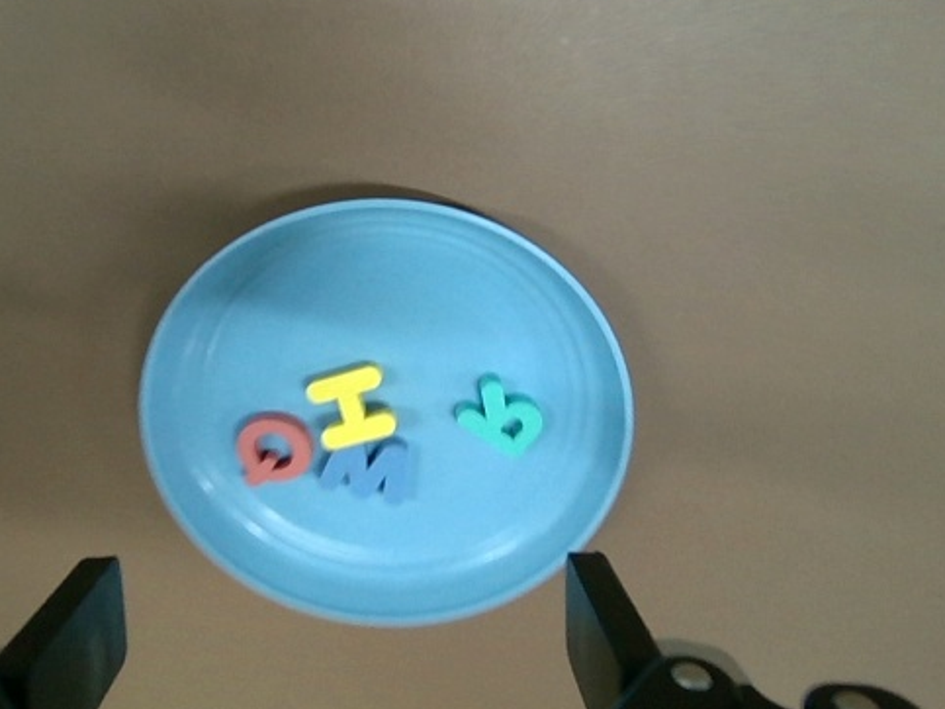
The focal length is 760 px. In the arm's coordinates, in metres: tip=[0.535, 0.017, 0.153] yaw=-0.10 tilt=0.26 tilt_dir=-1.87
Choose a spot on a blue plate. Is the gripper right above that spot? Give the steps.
Blue plate: pixel (423, 292)
Going straight down, the gripper lands at: (385, 296)
Offset right in the image ≈ 0.015 m
Offset up in the image ≈ 0.001 m
Image right, in the arm's axes = (cos(yaw), sin(yaw)) = (cos(-0.10), sin(-0.10)) = (0.995, -0.100)
Image up, in the arm's axes = (-sin(yaw), cos(yaw)) = (0.100, 0.995)
Move = offset right · image right + offset up · image up = 0.015 · (0.995, -0.100) + 0.001 · (0.100, 0.995) = (0.015, -0.001) m
Goal = tip + move = (0.535, 0.017) + (0.015, -0.001) = (0.550, 0.016) m
Length of the move = √(0.015² + (-0.001)²) = 0.015 m
Lined up (within 0.02 m)? 0.015 < 0.02, so yes
